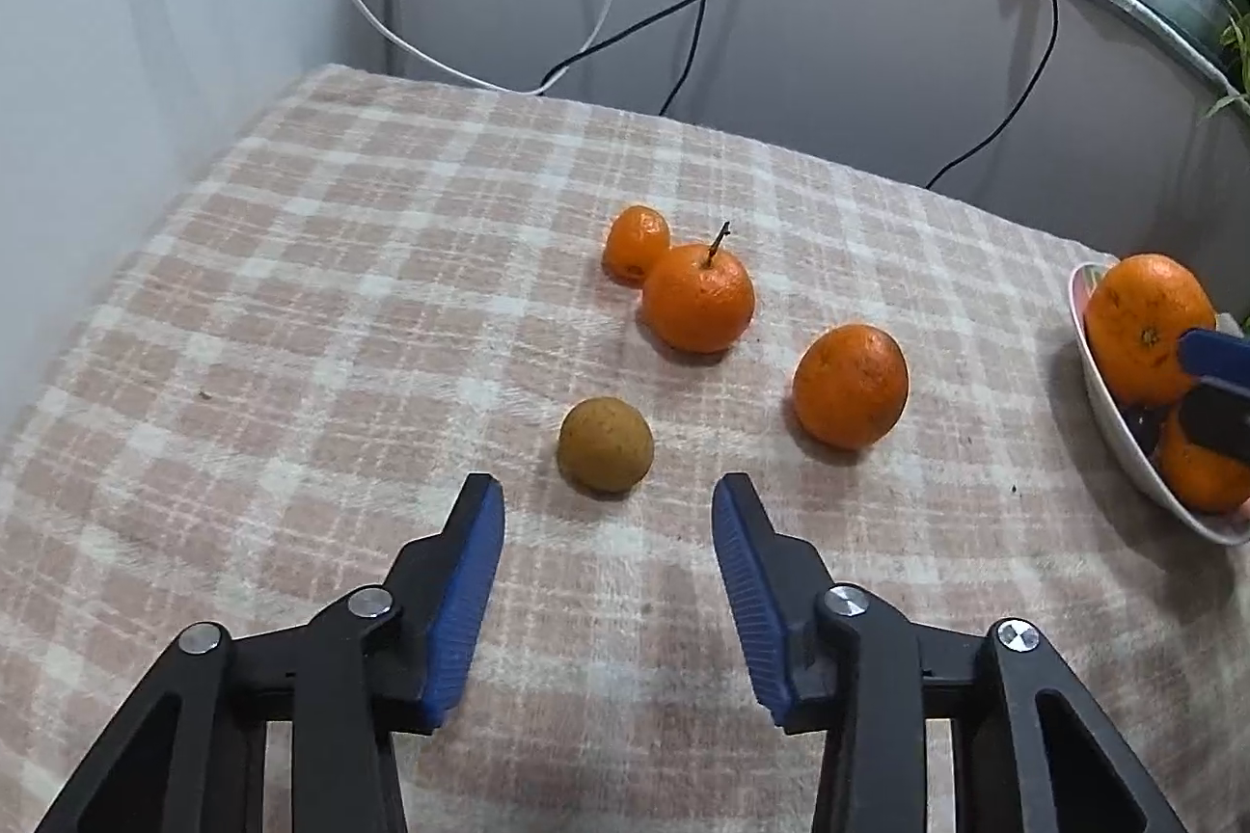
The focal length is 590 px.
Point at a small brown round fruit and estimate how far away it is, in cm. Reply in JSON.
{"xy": [607, 442], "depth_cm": 15.3}
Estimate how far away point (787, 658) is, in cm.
7.0
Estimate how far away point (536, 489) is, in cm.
15.8
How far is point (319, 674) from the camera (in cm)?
6.0
